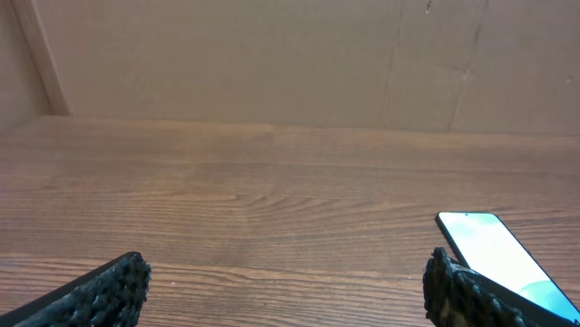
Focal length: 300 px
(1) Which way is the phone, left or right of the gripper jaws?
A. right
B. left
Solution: A
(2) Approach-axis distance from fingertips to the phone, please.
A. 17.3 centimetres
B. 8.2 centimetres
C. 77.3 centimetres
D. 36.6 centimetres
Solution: A
